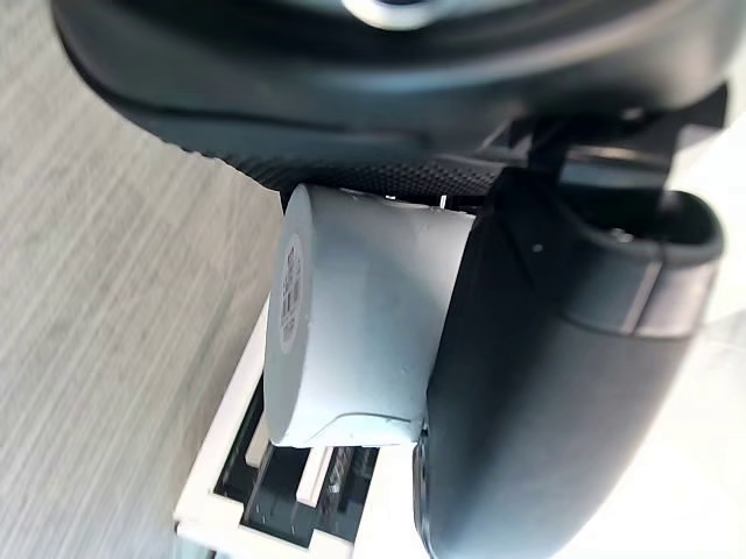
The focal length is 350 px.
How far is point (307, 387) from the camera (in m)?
0.073
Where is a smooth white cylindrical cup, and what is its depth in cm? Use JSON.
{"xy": [366, 268], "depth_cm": 7.5}
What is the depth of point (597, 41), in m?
0.037
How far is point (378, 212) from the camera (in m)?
0.081
